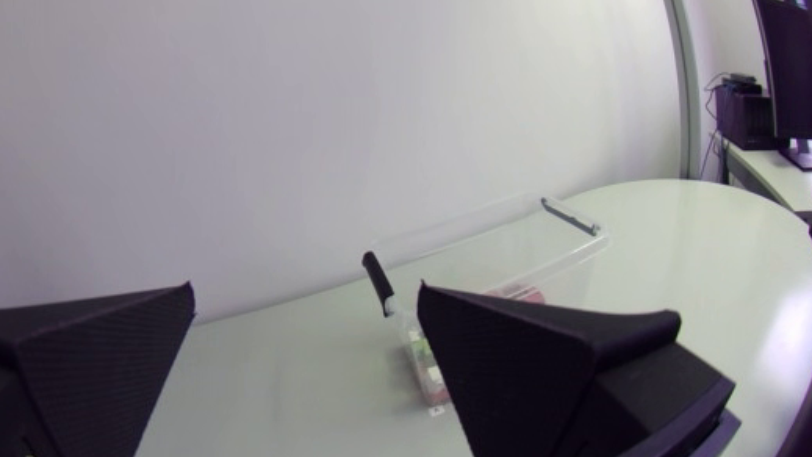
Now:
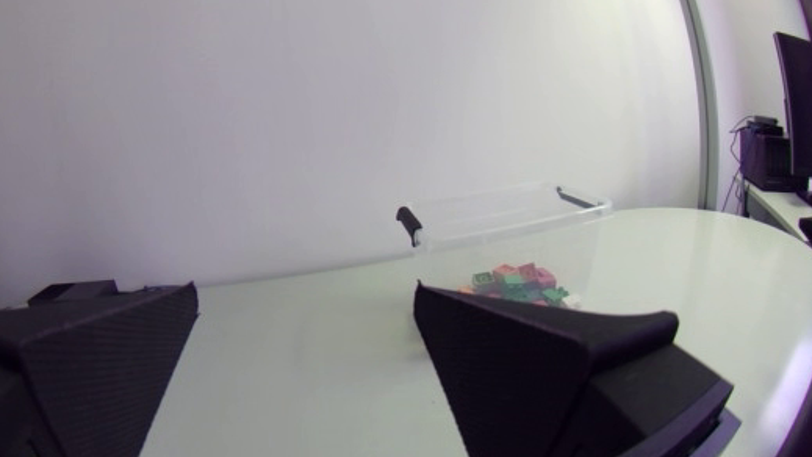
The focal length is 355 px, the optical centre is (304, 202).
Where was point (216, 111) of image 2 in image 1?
[152, 146]
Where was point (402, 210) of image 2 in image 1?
[368, 257]
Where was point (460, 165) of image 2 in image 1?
[429, 166]
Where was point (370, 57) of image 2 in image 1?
[315, 59]
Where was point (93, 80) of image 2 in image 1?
[19, 128]
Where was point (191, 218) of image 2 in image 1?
[147, 262]
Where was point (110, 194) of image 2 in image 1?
[60, 247]
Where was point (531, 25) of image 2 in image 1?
[495, 0]
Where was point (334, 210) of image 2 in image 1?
[296, 234]
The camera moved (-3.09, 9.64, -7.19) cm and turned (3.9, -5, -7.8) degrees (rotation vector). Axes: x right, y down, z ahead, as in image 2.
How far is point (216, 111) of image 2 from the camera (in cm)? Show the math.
Match in image 1: (152, 146)
Lens distortion: too large to triangulate
Estimated depth ≈ 73.1 cm
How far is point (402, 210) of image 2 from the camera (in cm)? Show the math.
Match in image 1: (368, 257)
Lens distortion: small
Corrected for the turn = (368, 257) rotated by (-3.9, 5, 7.8) degrees = (392, 294)
Disparity in y = 294 − 210 = 84 px
Pixels from centre = 294 − 202 = 92 px
Depth = (focal length × move down − pixels from centre × move ahead) ÷ disparity = (355 × 9.64 − 92 × (-7.19)) ÷ 84 = (3422.2 − (-661.48)) ÷ 84 = 4083.68 ÷ 84 = 48.6 cm
